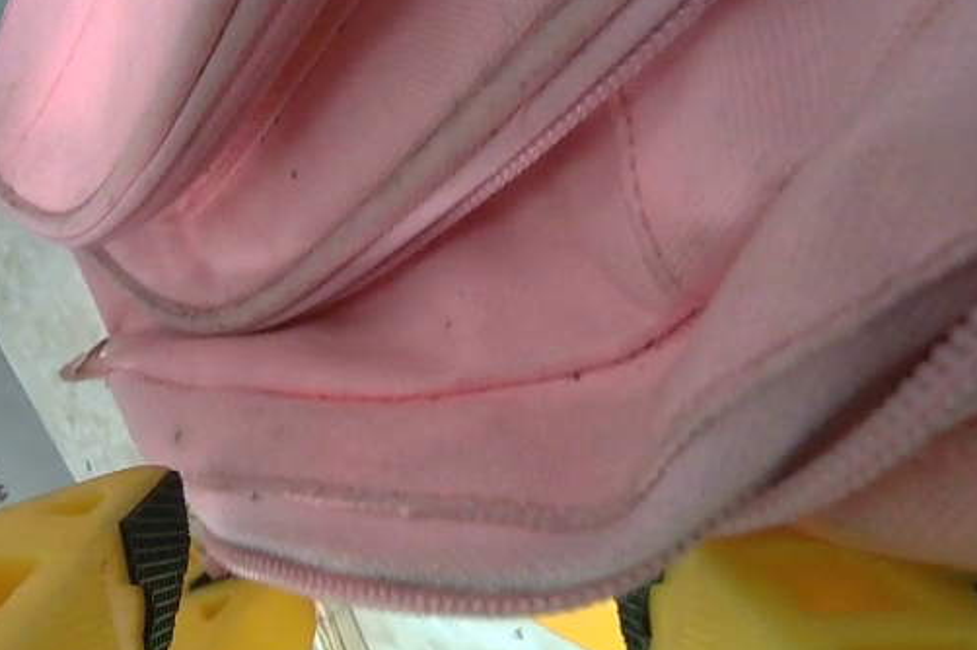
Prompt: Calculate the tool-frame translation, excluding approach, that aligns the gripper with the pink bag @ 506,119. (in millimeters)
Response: right by 12 mm and up by 45 mm

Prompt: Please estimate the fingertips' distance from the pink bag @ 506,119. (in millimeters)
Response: 48 mm

